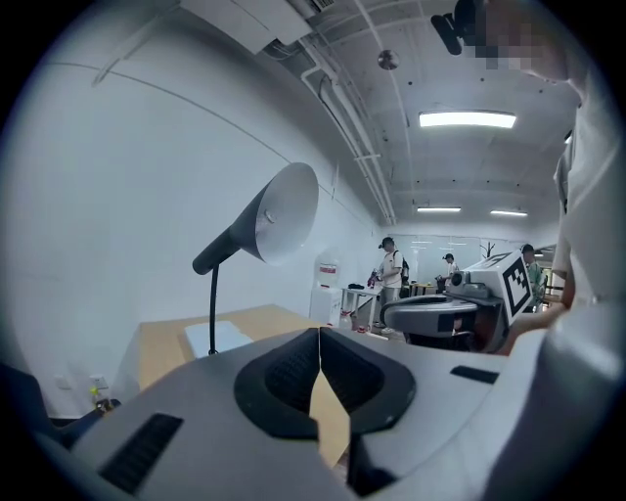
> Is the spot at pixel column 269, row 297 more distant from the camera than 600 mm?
Yes.
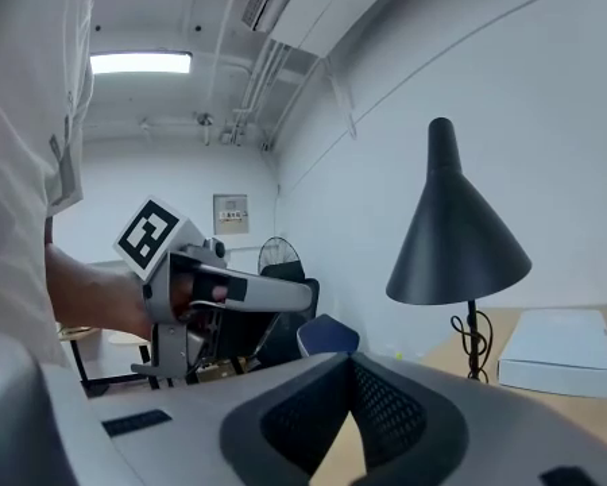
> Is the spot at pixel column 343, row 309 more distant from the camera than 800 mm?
Yes.
